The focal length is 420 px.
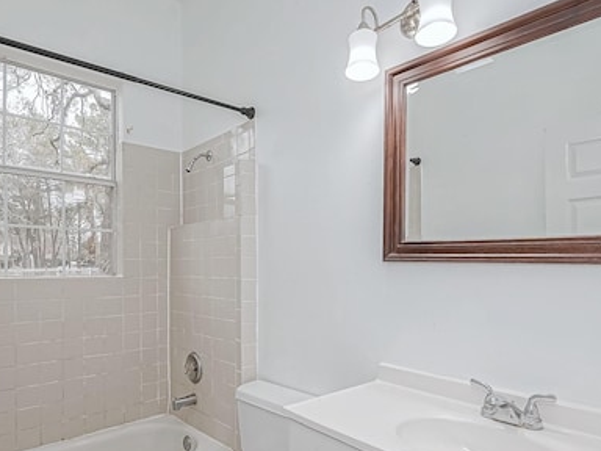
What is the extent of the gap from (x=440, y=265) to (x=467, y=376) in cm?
35

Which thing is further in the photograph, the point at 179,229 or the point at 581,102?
the point at 179,229

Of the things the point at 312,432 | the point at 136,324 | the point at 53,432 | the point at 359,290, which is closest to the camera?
the point at 312,432

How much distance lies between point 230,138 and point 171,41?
943mm

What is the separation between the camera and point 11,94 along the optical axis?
80.8 inches

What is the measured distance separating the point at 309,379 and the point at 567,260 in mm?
1074

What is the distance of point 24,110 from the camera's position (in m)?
2.09

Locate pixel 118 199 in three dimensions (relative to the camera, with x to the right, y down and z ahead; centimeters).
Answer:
(-107, -15, 236)

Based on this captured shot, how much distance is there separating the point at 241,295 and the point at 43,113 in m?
1.45

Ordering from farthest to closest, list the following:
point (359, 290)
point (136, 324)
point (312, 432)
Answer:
point (136, 324), point (359, 290), point (312, 432)

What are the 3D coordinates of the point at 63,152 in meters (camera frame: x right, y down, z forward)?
(-1.30, -0.40, 2.20)

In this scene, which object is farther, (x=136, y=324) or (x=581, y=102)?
(x=136, y=324)

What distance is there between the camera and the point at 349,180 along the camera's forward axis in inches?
65.9

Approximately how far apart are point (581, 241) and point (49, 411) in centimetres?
233

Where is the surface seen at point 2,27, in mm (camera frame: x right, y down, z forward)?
(-1480, -975, 2000)

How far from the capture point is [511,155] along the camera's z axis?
4.25 ft

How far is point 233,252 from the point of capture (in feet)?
6.71

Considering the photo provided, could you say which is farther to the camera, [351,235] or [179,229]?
[179,229]

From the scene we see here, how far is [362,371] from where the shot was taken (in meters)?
1.58

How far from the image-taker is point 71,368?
80.5 inches

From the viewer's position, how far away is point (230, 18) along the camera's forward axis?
2.34 metres

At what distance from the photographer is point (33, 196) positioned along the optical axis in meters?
2.07

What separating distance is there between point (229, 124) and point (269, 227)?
660mm
